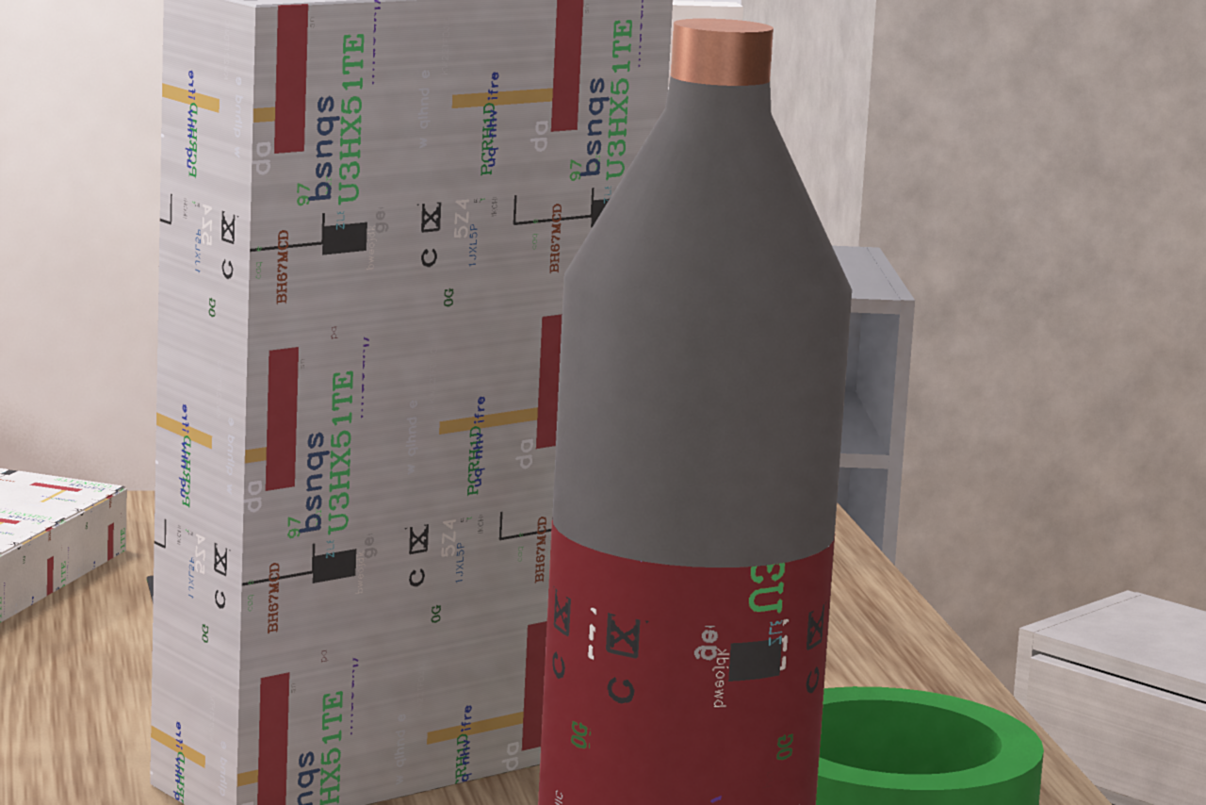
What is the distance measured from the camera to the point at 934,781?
1.090 m

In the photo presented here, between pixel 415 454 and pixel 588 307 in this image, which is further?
pixel 415 454

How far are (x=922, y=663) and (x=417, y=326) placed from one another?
334 mm

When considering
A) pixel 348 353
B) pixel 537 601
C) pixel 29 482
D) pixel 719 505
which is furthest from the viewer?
pixel 29 482

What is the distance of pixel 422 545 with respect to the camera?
1160 mm

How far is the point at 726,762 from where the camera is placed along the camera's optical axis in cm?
96.9

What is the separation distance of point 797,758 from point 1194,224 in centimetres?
280.8

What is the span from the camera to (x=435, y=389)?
45.20 inches

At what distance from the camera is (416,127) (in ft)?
3.665

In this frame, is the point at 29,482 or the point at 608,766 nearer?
the point at 608,766

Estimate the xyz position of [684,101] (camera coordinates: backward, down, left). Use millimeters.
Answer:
(-951, -90, -24)

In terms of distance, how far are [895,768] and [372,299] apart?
10.23 inches

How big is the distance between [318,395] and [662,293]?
8.51 inches

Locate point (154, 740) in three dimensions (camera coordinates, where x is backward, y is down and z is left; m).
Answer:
(-1.173, 0.124, 0.164)

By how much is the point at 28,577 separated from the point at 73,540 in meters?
0.041

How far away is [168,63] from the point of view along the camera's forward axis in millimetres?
1112

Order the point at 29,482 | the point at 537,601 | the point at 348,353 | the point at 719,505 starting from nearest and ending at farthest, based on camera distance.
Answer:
the point at 719,505, the point at 348,353, the point at 537,601, the point at 29,482

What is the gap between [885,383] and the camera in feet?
9.472

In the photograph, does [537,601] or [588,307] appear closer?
[588,307]

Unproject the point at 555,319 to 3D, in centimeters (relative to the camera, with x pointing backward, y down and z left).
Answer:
(-117.6, -3.1, 1.8)

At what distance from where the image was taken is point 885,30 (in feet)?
11.741

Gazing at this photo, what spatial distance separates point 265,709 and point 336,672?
3.1 cm

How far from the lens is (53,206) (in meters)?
1.810
